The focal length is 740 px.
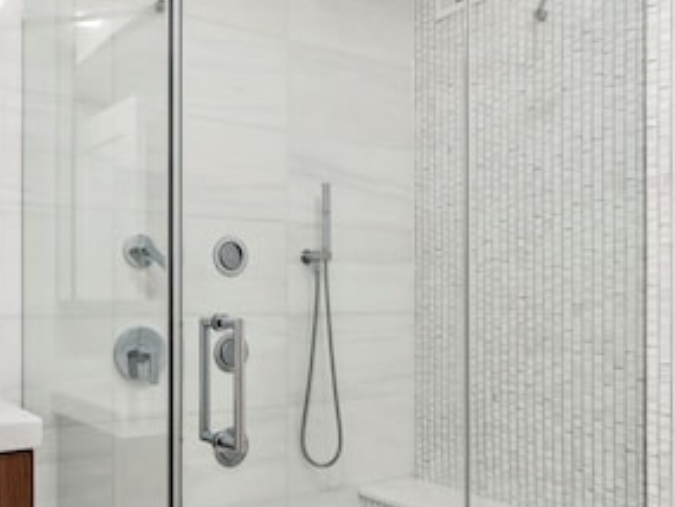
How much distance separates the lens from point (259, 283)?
5.10ft

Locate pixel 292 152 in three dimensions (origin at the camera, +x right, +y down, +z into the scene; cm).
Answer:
(-10, -21, 164)

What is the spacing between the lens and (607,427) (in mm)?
2101

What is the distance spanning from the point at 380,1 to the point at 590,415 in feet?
3.98

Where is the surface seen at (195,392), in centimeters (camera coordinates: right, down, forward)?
(-27, 26, 134)

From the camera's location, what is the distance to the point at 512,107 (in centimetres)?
197

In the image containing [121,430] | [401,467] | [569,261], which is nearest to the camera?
[121,430]

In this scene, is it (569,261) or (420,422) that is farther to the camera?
(569,261)

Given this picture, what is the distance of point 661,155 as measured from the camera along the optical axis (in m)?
2.18

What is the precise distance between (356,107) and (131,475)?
938mm

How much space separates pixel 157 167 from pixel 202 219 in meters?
0.15

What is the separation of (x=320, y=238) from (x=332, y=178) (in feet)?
0.44

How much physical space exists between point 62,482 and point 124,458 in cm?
39

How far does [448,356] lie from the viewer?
179cm

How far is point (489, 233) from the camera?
1895 millimetres

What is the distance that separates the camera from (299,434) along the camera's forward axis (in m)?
1.61

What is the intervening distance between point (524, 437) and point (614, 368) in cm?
34

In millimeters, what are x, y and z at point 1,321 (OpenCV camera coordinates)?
(-888, 177, 1846)

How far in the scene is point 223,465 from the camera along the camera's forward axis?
4.69 feet

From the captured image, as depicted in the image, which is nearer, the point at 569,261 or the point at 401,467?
the point at 401,467

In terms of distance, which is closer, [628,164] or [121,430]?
[121,430]

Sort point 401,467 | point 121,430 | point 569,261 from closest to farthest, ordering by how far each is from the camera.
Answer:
1. point 121,430
2. point 401,467
3. point 569,261

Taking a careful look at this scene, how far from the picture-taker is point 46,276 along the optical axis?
5.81 ft
